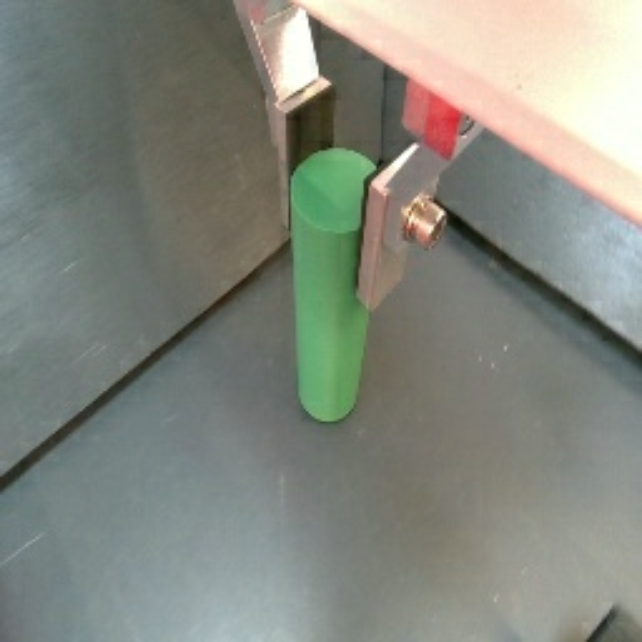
(1) Depth of the spot at pixel x=319, y=116 from the viewer?
Solution: Depth: 14.2 centimetres.
(2) Which is nearer to us in this shot, the spot at pixel x=126, y=590 or the spot at pixel x=317, y=432?
Solution: Going with the spot at pixel x=126, y=590.
(3) How much larger is the depth of the spot at pixel x=379, y=71 than that of the spot at pixel x=234, y=382?
Solution: The spot at pixel x=379, y=71 is 6.5 centimetres farther back.
(4) Camera-to-spot at pixel x=272, y=482 range?
Solution: I'd estimate 19.1 centimetres.
(5) Looking at this photo, what's the depth of the spot at pixel x=460, y=535?
Solution: I'd estimate 17.8 centimetres.
(6) I'm wondering how far the spot at pixel x=317, y=432 is from the spot at pixel x=234, y=382.
Solution: My estimate is 5.1 centimetres.
